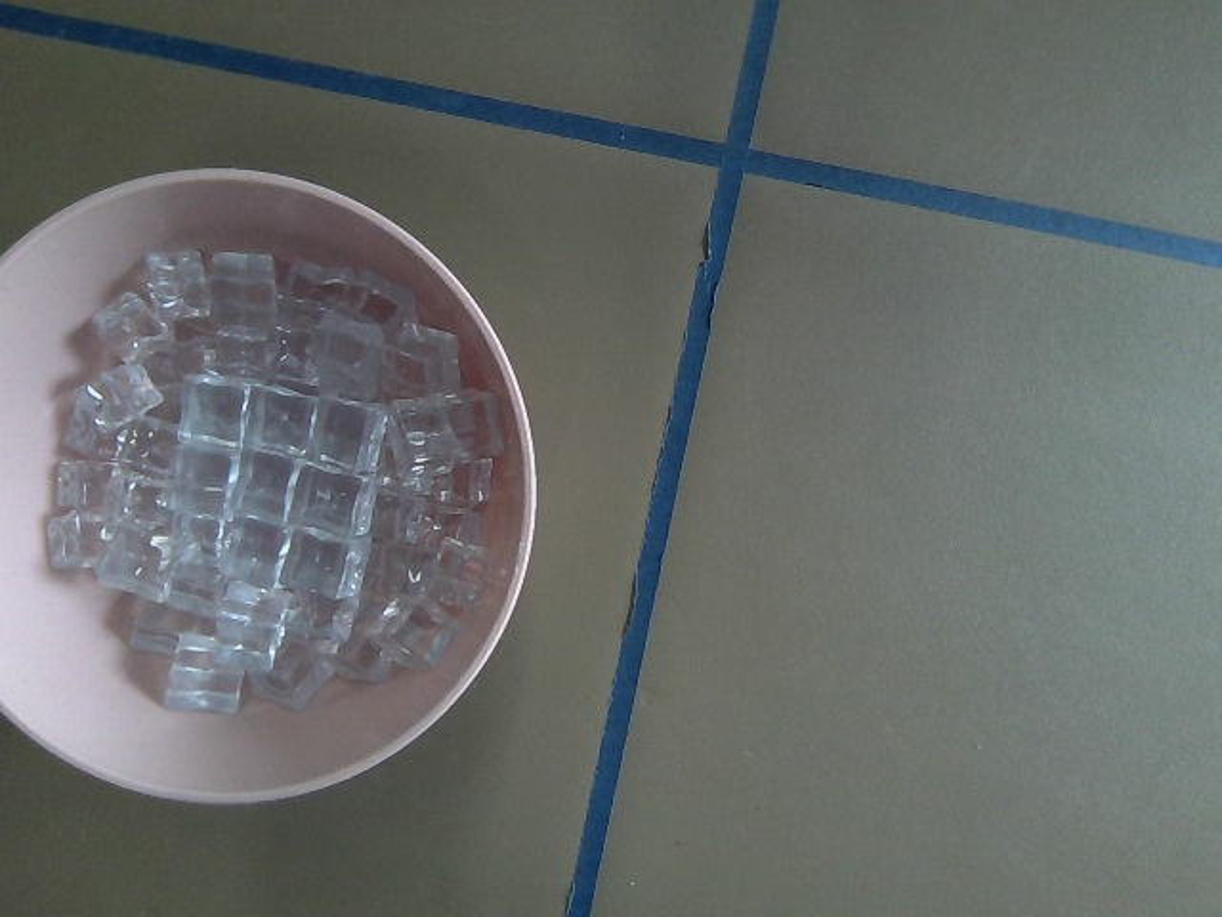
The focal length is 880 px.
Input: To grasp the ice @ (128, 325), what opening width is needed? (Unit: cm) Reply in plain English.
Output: The ice @ (128, 325) measures 2.3 centimeters across.
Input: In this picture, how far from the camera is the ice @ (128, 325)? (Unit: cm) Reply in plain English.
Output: From the lens, the ice @ (128, 325) is about 32.4 centimeters away.
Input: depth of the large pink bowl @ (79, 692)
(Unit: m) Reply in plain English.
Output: The large pink bowl @ (79, 692) appears at a camera distance of 0.309 meters.
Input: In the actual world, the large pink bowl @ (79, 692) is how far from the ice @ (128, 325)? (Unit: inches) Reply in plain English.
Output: Straight-line distance, the large pink bowl @ (79, 692) to the ice @ (128, 325): 5.2 inches.
